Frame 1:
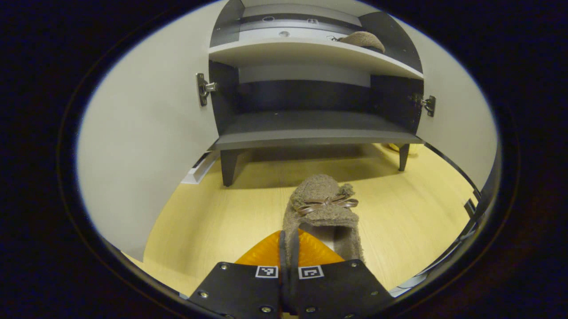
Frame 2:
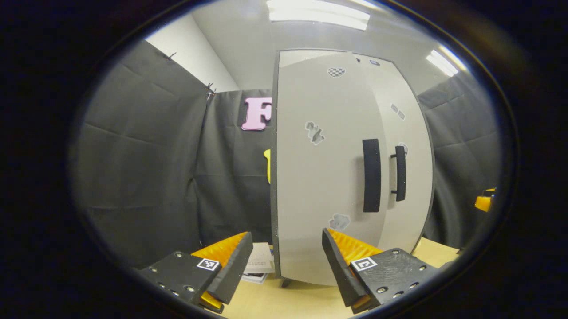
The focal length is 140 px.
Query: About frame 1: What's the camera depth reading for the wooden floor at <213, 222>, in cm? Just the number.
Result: 20.7
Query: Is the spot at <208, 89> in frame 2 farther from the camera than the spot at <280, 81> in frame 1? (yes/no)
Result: yes
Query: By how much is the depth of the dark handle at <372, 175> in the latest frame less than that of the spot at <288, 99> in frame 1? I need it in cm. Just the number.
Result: 17.4
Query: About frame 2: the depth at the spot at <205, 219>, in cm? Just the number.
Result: 87.3
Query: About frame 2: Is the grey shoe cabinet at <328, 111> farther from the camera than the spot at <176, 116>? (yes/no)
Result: no
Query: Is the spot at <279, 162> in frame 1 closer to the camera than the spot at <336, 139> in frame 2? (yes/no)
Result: no
